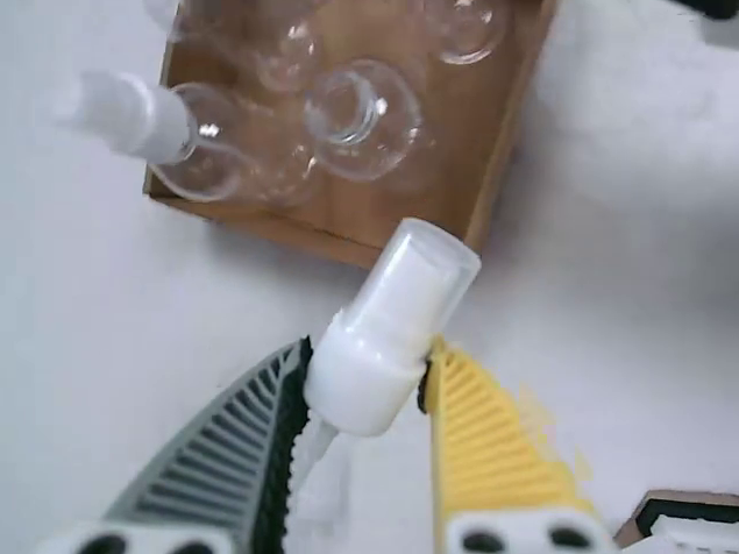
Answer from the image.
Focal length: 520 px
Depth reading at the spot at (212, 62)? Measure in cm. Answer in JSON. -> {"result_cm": 27.1}
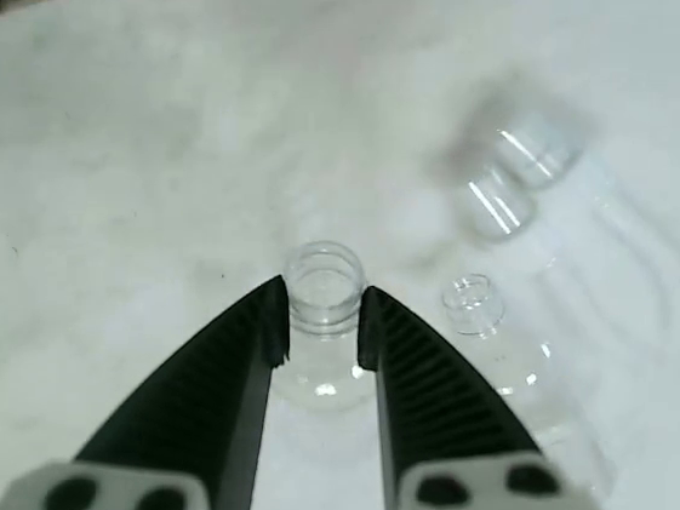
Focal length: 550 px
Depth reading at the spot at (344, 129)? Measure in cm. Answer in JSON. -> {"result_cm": 17.2}
